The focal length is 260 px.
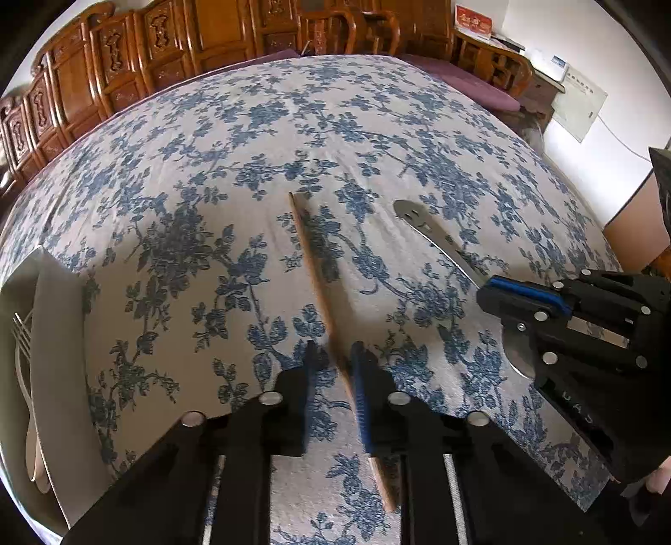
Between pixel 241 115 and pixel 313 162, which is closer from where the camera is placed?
pixel 313 162

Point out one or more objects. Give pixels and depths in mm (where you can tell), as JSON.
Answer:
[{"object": "pale tray", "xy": [55, 336]}, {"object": "steel spoon", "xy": [436, 235], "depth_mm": 167}, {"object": "long wooden chopstick", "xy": [319, 285], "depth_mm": 146}]

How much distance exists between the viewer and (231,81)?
313 mm

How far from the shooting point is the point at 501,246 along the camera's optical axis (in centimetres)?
16.8

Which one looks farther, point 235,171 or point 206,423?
point 235,171

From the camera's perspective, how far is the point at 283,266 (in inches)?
5.98

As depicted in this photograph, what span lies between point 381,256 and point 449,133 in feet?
0.69

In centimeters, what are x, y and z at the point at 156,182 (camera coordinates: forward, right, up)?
(18.9, -17.1, 9.9)

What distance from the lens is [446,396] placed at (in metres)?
0.12

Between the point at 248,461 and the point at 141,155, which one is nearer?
the point at 248,461

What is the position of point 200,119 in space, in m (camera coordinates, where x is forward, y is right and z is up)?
(0.244, -0.171, 0.210)

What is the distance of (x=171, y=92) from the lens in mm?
319

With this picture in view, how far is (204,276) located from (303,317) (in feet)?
0.23

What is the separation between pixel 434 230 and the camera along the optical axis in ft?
0.56

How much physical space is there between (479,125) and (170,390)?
0.43 metres

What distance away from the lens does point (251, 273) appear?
149 mm

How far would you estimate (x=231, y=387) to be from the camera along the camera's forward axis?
119 millimetres

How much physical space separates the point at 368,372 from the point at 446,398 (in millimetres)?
59
